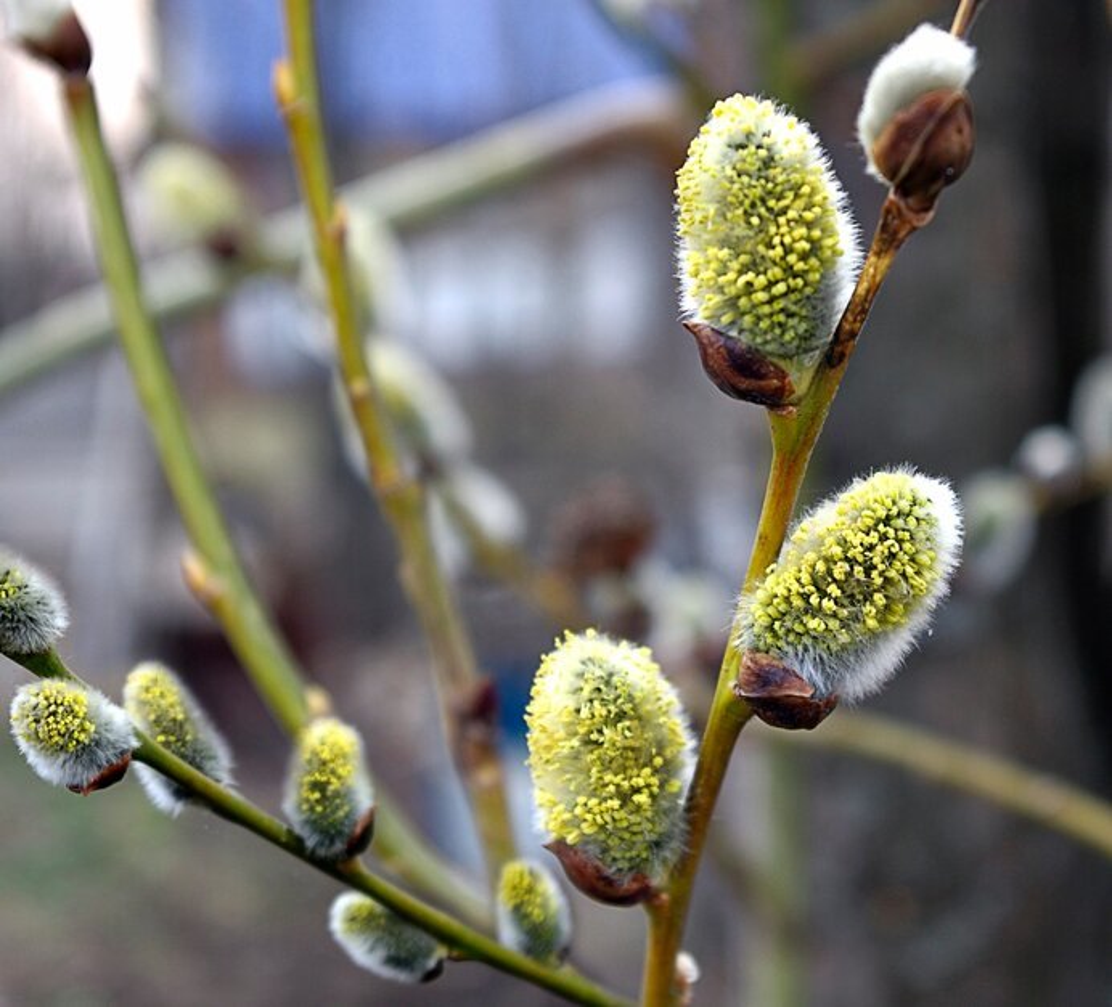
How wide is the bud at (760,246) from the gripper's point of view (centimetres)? Roughly 1.3 centimetres.
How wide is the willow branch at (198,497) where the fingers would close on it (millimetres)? Roughly 4 millimetres.
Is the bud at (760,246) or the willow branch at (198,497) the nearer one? The bud.
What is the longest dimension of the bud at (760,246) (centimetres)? Roughly 2.2 centimetres.
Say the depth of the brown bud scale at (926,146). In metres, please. Roughly 0.144 metres.
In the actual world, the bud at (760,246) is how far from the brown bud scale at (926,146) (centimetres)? Roughly 1.4 centimetres.
